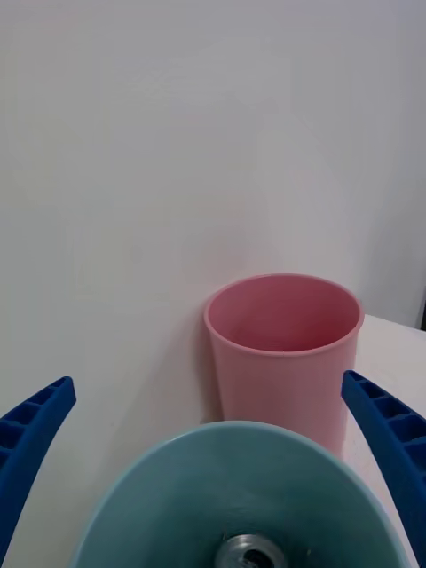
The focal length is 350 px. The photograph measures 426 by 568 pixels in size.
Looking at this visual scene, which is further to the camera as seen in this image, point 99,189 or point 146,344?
point 146,344

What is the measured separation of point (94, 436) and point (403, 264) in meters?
0.882

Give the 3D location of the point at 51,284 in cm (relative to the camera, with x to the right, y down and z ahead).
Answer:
(-12.8, -0.1, 27.6)

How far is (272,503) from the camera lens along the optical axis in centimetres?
26.3

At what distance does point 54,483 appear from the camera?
12.61 inches

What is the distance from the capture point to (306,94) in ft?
1.484

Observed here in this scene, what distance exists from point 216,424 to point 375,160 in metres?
0.605

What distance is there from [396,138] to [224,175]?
500 millimetres

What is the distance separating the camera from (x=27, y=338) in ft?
0.894

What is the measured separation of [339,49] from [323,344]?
1.339 ft

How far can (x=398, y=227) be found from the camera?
2.708ft

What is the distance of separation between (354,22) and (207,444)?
58.0cm

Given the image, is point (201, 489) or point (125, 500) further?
point (201, 489)

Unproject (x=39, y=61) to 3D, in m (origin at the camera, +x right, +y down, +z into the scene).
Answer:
(-0.117, -0.152, 0.234)

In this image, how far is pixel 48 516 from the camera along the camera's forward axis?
0.324 meters

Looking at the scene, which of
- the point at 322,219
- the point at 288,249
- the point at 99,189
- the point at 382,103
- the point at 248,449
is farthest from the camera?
the point at 382,103

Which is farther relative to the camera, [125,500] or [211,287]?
[211,287]

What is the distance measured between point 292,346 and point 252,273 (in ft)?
0.392

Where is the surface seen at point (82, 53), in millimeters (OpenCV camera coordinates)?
(-95, -169, 252)

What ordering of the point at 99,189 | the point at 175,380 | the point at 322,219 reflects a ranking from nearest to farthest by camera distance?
the point at 99,189 → the point at 175,380 → the point at 322,219

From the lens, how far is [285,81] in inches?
16.40

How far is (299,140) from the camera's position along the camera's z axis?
0.466 m

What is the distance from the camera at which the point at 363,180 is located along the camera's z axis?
0.634 m
